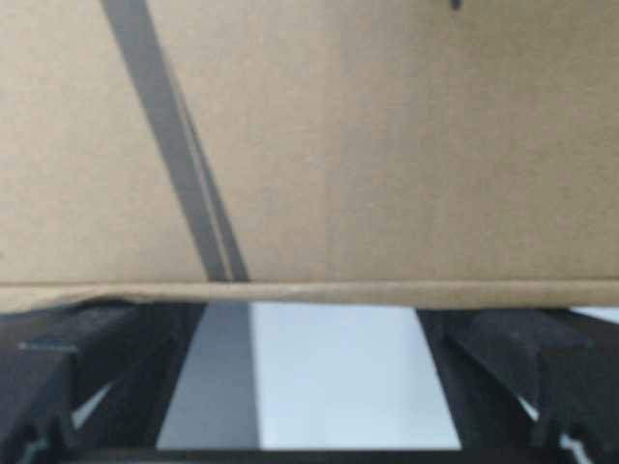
Is the separation between the surface at [267, 413] and the camera under 0.5 m? Answer yes or no.
Yes.
What distance separates the surface at [282, 441] from the camera? [metres]
0.316 m.
Say the depth of the surface at [255, 413]. [metres]
0.315 m.
How far are the surface at [255, 413] and the surface at [267, 413] from each other? [metres]
0.006 m.
